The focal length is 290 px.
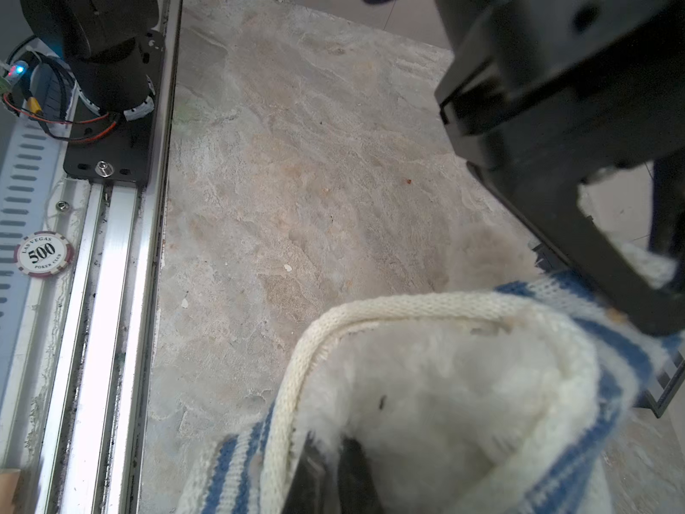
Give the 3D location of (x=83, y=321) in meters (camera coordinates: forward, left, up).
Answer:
(0.244, 0.235, -0.054)

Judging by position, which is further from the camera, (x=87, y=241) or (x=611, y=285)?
(x=87, y=241)

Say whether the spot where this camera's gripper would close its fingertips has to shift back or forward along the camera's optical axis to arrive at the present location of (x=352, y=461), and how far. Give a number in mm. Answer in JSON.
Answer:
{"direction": "back", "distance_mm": 20}

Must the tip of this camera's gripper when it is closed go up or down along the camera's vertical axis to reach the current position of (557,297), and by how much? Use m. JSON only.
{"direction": "up", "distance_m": 0.044}

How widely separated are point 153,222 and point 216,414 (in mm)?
192

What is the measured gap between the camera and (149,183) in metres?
0.301

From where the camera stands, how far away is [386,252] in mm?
380

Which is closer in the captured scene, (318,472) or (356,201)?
(318,472)

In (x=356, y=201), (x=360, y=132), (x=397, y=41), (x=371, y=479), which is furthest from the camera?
(x=397, y=41)

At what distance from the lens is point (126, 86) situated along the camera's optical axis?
0.282m

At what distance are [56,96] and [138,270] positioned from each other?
0.638ft

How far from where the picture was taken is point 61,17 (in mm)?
203

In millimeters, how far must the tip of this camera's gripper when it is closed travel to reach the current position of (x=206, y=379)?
214

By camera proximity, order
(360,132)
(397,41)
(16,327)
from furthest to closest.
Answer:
(397,41) → (360,132) → (16,327)

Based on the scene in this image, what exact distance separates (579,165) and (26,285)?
0.369m

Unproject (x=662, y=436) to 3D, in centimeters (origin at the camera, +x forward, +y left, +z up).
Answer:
(44.3, -47.3, -24.8)

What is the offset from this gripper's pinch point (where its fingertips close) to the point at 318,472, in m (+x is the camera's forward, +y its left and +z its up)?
(-0.022, -0.001, 0.007)

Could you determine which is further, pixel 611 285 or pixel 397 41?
pixel 397 41

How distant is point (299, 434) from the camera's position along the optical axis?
0.080 m

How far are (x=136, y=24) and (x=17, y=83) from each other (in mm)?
151

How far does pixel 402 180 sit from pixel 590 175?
36.7 cm

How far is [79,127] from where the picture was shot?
28.4 cm

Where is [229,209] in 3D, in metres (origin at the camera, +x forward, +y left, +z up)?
(0.324, 0.130, 0.049)

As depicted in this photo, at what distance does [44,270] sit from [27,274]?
0.042ft

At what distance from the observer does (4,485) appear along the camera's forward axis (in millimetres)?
179

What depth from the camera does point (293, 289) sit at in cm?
31.9

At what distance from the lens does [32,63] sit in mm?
289
